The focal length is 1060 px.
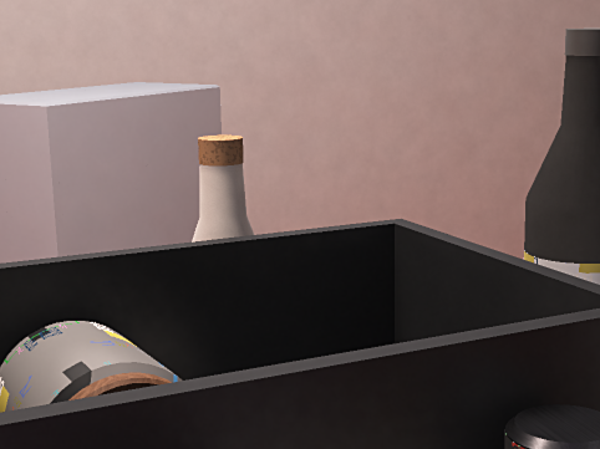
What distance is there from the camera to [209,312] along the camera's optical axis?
68.3 centimetres

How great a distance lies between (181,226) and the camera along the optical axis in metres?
1.867

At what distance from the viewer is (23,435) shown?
389mm

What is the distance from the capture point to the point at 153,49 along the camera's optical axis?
2789mm

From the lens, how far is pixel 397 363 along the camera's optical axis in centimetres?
45.3

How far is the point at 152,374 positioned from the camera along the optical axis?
51.4 cm

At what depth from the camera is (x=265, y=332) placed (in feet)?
2.303

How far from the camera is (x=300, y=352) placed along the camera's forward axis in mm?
716

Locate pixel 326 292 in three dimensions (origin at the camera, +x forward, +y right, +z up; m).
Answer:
(0.716, 0.018, -0.047)

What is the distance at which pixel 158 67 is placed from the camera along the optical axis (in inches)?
110.32
